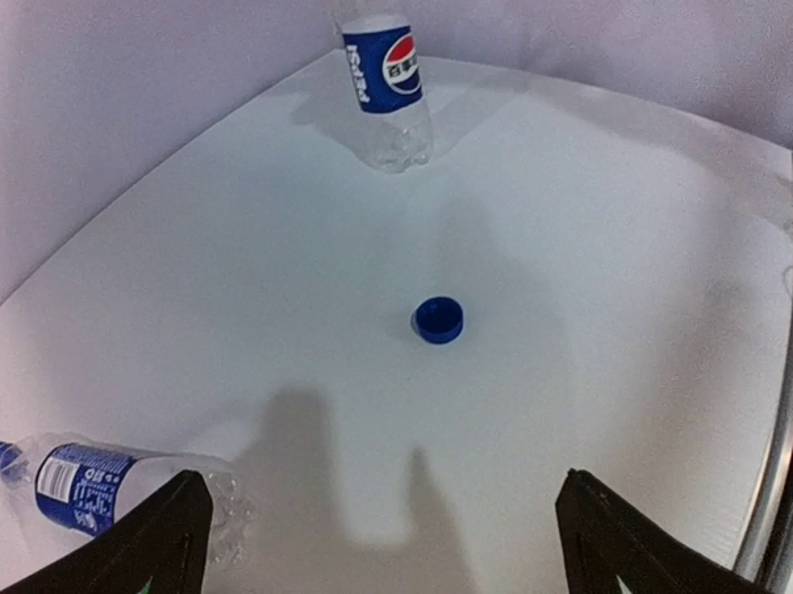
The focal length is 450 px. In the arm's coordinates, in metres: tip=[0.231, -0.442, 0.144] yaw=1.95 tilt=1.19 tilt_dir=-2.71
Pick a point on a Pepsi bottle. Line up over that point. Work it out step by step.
Pepsi bottle: pixel (372, 22)
Spot straight below the gripper: (421, 564)
Offset right in the picture ≈ -0.007 m
Offset up in the picture ≈ 0.323 m
Picture right, in the arm's axes = (cos(yaw), sin(yaw)) = (cos(1.95), sin(1.95)) = (-0.370, 0.929)
Picture up, in the arm's axes = (-sin(yaw), cos(yaw)) = (-0.929, -0.370)
Move = offset right · picture right + offset up · picture up = -0.007 · (-0.370, 0.929) + 0.323 · (-0.929, -0.370) = (-0.297, -0.126) m
Goal = tip + move = (0.231, -0.442) + (-0.297, -0.126) = (-0.066, -0.568) m
Length of the move = √((-0.297)² + (-0.126)²) = 0.323 m
Lined up to begin with (within 0.02 m)? 0.323 ≥ 0.02, so no
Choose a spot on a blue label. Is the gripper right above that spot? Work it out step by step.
Blue label: pixel (380, 55)
Spot straight below the gripper: (421, 564)
Offset right in the picture ≈ -0.004 m
Offset up in the picture ≈ 0.321 m
Picture right, in the arm's axes = (cos(yaw), sin(yaw)) = (cos(1.95), sin(1.95)) = (-0.370, 0.929)
Picture up, in the arm's axes = (-sin(yaw), cos(yaw)) = (-0.929, -0.370)
Move = offset right · picture right + offset up · picture up = -0.004 · (-0.370, 0.929) + 0.321 · (-0.929, -0.370) = (-0.297, -0.122) m
Goal = tip + move = (0.231, -0.442) + (-0.297, -0.122) = (-0.066, -0.564) m
Length of the move = √((-0.297)² + (-0.122)²) = 0.321 m
Lined up (within 0.02 m)? 0.321 ≥ 0.02, so no
